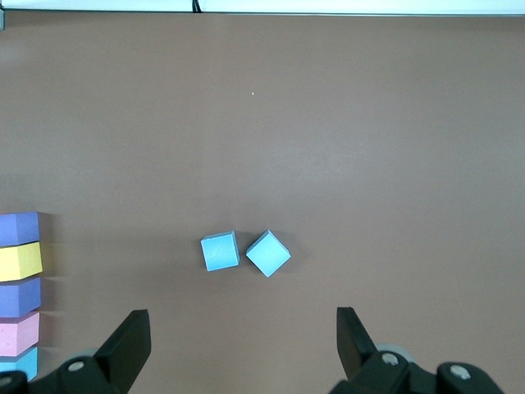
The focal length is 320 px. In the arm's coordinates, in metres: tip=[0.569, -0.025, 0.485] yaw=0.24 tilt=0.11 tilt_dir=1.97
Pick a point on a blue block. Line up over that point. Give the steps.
Blue block: pixel (267, 254)
Where the gripper would land: (261, 225)
Offset right in the picture ~ 0.010 m
Offset up in the picture ~ -0.051 m
Picture right, in the arm's axes = (cos(yaw), sin(yaw)) = (cos(0.24), sin(0.24)) = (0.971, 0.238)
Picture up, in the arm's axes = (-sin(yaw), cos(yaw)) = (-0.238, 0.971)
Move = offset right * picture right + offset up * picture up = 0.010 * (0.971, 0.238) + (-0.051) * (-0.238, 0.971) = (0.022, -0.047) m
Goal = tip + move = (0.569, -0.025) + (0.022, -0.047) = (0.591, -0.072) m
Length of the move = sqrt(0.022**2 + (-0.047)**2) = 0.052 m
Lined up before the move (within 0.02 m)? 0.052 >= 0.02, so no
